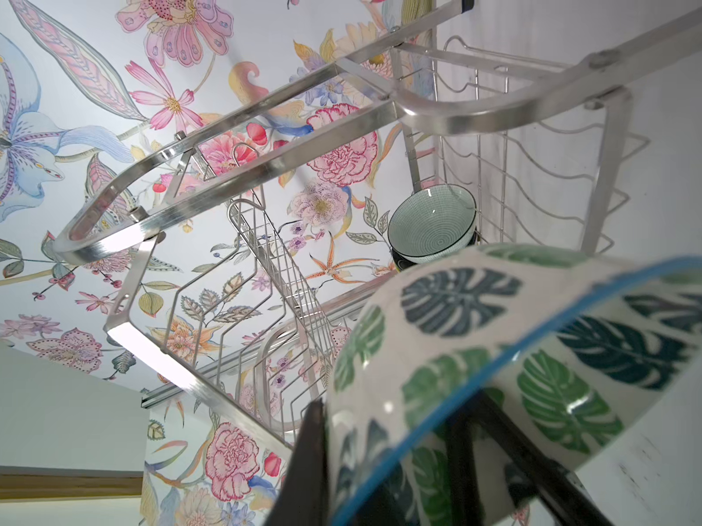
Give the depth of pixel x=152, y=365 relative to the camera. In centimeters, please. 15.3
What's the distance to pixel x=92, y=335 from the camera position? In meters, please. 0.629
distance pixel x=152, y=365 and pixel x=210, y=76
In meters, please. 0.373
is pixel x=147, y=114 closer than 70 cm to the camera yes
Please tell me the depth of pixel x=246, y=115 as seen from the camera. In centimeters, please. 29.4
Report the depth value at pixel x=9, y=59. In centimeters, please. 29.1
